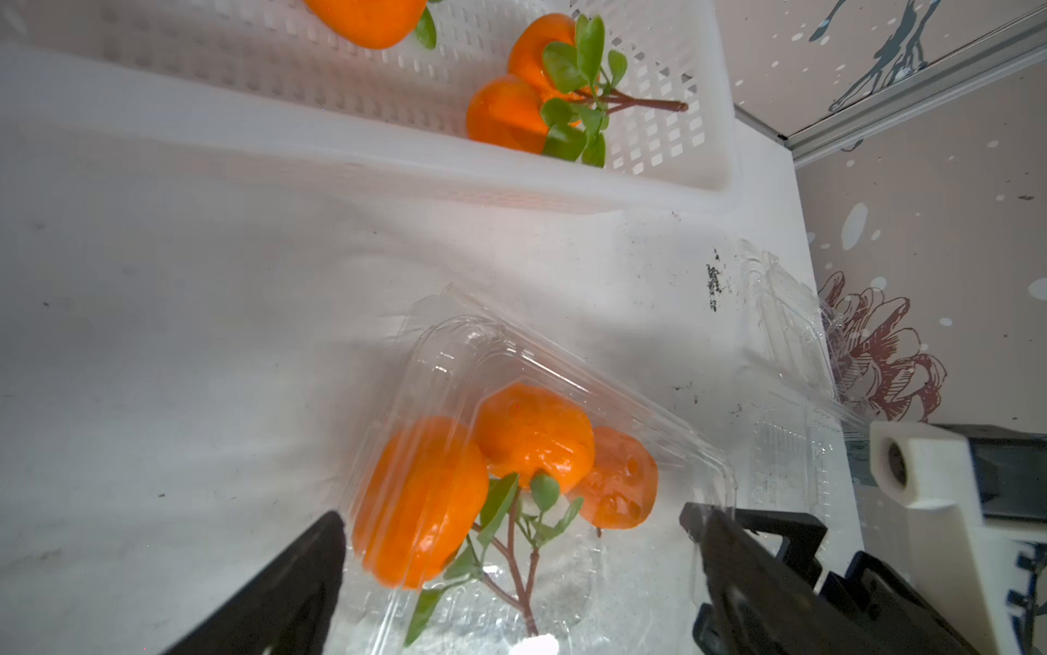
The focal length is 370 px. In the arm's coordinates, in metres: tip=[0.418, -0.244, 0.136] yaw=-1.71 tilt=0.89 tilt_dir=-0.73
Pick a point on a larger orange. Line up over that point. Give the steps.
Larger orange: pixel (532, 430)
Going straight down, the gripper lands at: (426, 487)
Offset right in the picture ≈ 0.051 m
Offset up in the picture ≈ 0.019 m
Picture right, in the arm's axes = (cos(yaw), sin(yaw)) = (cos(-1.71), sin(-1.71)) = (-0.139, -0.990)
Picture up, in the arm's axes = (-sin(yaw), cos(yaw)) = (0.990, -0.139)
Move = offset right · picture right + offset up · picture up = 0.051 · (-0.139, -0.990) + 0.019 · (0.990, -0.139) = (0.012, -0.053) m
Target = tip + move = (0.418, -0.244) + (0.012, -0.053) = (0.430, -0.297) m
Length of the move = √(0.012² + (-0.053)²) = 0.054 m
Lined up already (within 0.02 m)? 0.054 ≥ 0.02, so no
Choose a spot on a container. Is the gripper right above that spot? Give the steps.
Container: pixel (616, 588)
Going straight down, the gripper lands at: (426, 487)
Offset right in the picture ≈ 0.162 m
Offset up in the picture ≈ -0.084 m
Picture right, in the arm's axes = (cos(yaw), sin(yaw)) = (cos(-1.71), sin(-1.71)) = (-0.139, -0.990)
Picture up, in the arm's axes = (-sin(yaw), cos(yaw)) = (0.990, -0.139)
Move = offset right · picture right + offset up · picture up = 0.162 · (-0.139, -0.990) + (-0.084) · (0.990, -0.139) = (-0.106, -0.149) m
Target = tip + move = (0.418, -0.244) + (-0.106, -0.149) = (0.312, -0.393) m
Length of the move = √((-0.106)² + (-0.149)²) = 0.183 m
Lined up (within 0.02 m)? 0.183 ≥ 0.02, so no
